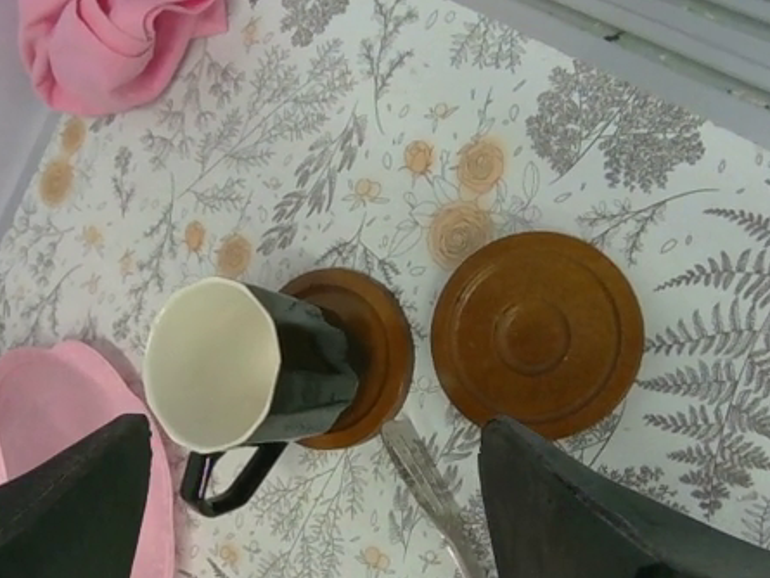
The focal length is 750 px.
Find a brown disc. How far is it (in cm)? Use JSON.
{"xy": [537, 319], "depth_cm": 39.0}
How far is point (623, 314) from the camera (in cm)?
36.3
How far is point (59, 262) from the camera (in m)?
0.60
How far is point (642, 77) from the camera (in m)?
0.39
